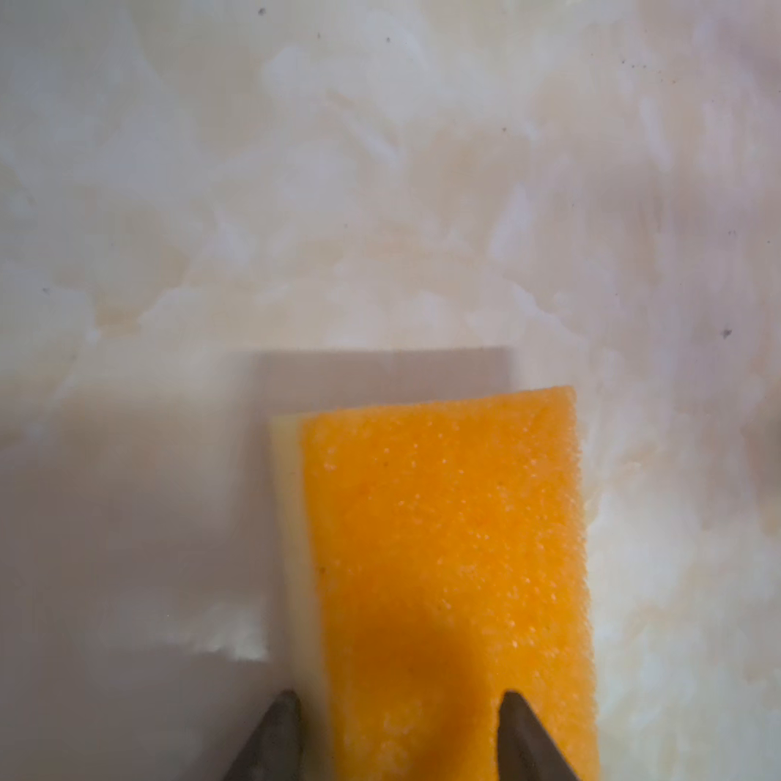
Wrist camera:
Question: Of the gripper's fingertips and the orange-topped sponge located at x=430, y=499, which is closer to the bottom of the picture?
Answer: The gripper's fingertips are nearer the bottom of the picture than the orange-topped sponge located at x=430, y=499.

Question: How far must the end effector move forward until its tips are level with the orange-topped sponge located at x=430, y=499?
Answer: Something like 1.7 centimetres.

